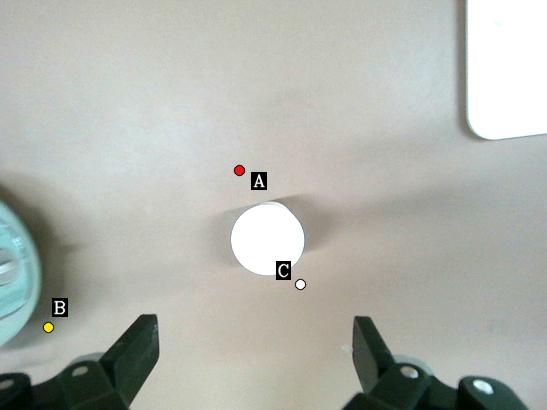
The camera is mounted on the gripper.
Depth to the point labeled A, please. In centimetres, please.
Approx. 42.3 cm
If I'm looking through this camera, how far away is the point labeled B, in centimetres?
Approx. 47.1 cm
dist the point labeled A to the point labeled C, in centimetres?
Approx. 17.3 cm
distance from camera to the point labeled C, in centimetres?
Approx. 45.0 cm
